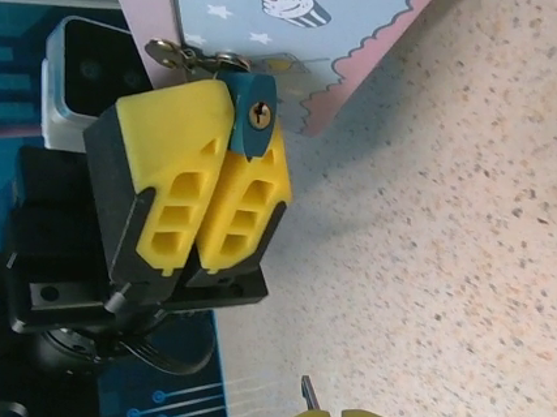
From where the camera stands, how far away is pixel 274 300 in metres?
0.465

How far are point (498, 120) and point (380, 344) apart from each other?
14.9 cm

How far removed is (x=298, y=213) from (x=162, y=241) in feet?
0.722

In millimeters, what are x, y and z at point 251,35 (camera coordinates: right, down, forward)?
(-7, -48, 149)

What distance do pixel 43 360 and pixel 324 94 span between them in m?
0.193

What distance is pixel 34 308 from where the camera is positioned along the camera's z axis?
0.602 feet

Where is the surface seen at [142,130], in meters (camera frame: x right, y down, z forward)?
(-0.041, -0.023, 0.163)

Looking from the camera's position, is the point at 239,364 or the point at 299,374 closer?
the point at 299,374

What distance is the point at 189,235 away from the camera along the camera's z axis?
0.178 m

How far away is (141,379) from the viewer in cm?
78.2

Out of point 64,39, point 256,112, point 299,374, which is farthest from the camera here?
point 299,374

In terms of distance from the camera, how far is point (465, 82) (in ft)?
0.652

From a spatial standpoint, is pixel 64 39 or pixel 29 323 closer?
pixel 29 323

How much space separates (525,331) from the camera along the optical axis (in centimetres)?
17.4

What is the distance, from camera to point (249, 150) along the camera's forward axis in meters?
0.159

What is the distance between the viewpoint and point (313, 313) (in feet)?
1.234

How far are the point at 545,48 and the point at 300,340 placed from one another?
30.1cm

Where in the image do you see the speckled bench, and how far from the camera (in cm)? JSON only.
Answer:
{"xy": [540, 189], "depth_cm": 16.5}
